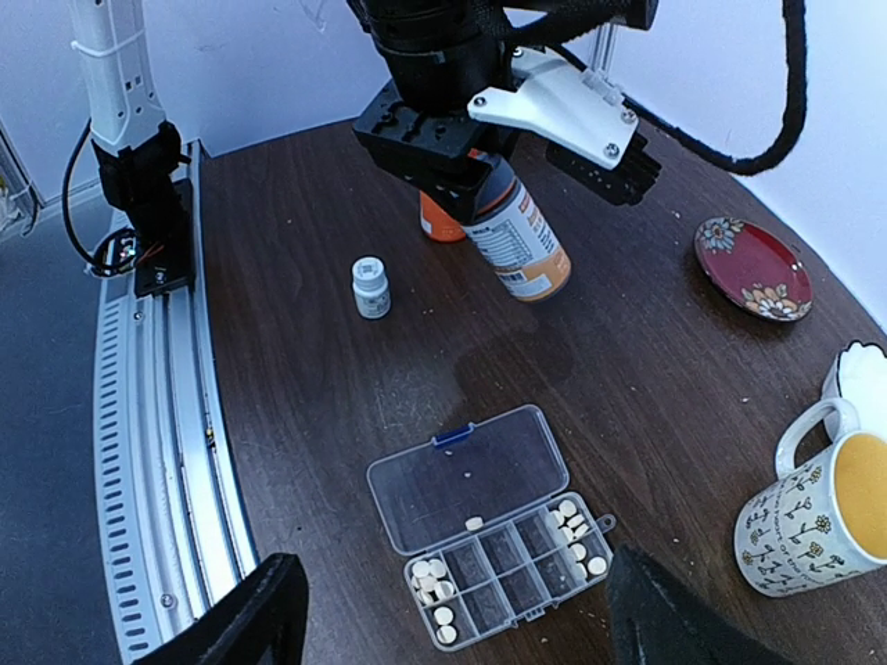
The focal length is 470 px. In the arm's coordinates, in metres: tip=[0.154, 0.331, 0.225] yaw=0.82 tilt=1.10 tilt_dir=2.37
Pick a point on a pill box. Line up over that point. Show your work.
Pill box: at (496, 470)
Going straight down, the gripper lands at: (448, 627)
Gap right in the image: about 0.036 m
Gap up in the image: about 0.112 m
Image right, in the arm's axes = (cos(yaw), sin(yaw)) = (cos(0.82), sin(0.82)) = (0.682, 0.731)
Image up, in the arm's axes = (-sin(yaw), cos(yaw)) = (-0.731, 0.682)
Move = gap right * image right + gap up * image up = 0.036 * (0.682, 0.731) + 0.112 * (-0.731, 0.682) = (-0.057, 0.103) m
Goal = tip + move = (0.154, 0.331) + (-0.057, 0.103) = (0.097, 0.434) m
Distance to move = sqrt((-0.057)^2 + 0.103^2) = 0.118 m
Lined up to begin with (within 0.02 m)? 0.118 >= 0.02, so no
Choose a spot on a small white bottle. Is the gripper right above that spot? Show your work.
Small white bottle: at (370, 283)
Going straight down, the gripper lands at: (448, 627)
Gap right in the image: about -0.059 m
Gap up in the image: about 0.248 m
Image right, in the arm's axes = (cos(yaw), sin(yaw)) = (cos(0.82), sin(0.82)) = (0.682, 0.731)
Image up, in the arm's axes = (-sin(yaw), cos(yaw)) = (-0.731, 0.682)
Move = gap right * image right + gap up * image up = -0.059 * (0.682, 0.731) + 0.248 * (-0.731, 0.682) = (-0.222, 0.126) m
Goal = tip + move = (0.154, 0.331) + (-0.222, 0.126) = (-0.068, 0.457) m
Distance to move = sqrt((-0.222)^2 + 0.126^2) = 0.255 m
Lined up (within 0.02 m)? 0.255 >= 0.02, so no
